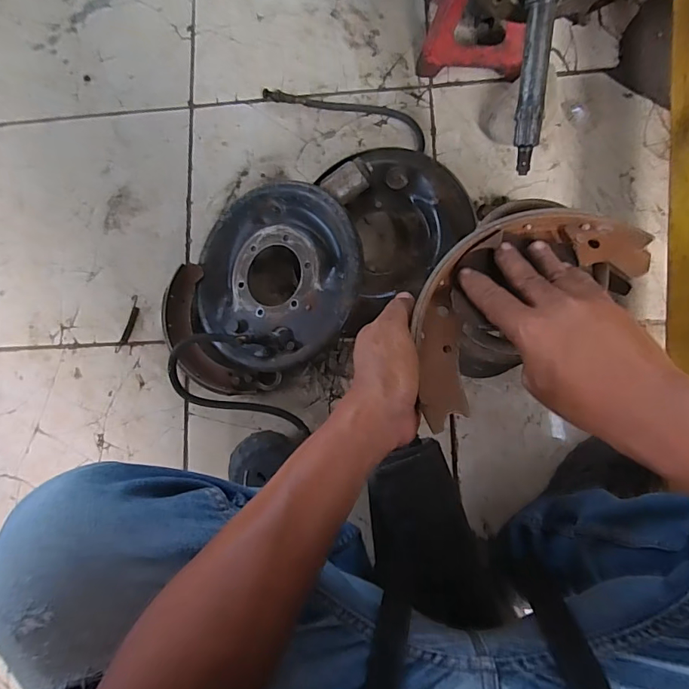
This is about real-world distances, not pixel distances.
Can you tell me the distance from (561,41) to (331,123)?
0.39 meters

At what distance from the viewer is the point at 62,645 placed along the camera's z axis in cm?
24.7

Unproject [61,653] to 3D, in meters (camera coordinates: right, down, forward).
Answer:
(-0.157, 0.171, 0.247)

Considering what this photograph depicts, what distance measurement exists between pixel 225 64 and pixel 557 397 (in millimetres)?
772

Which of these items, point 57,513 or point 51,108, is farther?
point 51,108

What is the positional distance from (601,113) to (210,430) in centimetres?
78.0

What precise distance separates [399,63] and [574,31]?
281 mm

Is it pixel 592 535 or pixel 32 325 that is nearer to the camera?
pixel 592 535

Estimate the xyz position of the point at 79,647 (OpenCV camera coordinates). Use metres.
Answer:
(-0.149, 0.170, 0.251)

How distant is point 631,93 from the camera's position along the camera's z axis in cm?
69.3

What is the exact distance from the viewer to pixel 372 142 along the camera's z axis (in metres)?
0.73

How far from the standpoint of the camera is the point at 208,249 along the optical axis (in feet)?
2.30

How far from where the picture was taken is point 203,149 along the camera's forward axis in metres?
0.74

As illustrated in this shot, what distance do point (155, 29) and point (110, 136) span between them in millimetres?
207

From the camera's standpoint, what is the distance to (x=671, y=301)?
0.55 meters

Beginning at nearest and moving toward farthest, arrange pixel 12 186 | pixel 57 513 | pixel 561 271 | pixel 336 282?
pixel 57 513, pixel 561 271, pixel 336 282, pixel 12 186

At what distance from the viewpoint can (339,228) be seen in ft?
2.01

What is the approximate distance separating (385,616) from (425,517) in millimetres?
135

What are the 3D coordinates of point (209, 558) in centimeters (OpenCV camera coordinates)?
(-7.7, 12.3, 25.4)

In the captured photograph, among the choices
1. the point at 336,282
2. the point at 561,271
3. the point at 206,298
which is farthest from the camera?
the point at 206,298

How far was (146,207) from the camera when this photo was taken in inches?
29.14

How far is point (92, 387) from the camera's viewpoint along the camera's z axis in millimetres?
718

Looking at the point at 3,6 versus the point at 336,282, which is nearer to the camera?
the point at 336,282
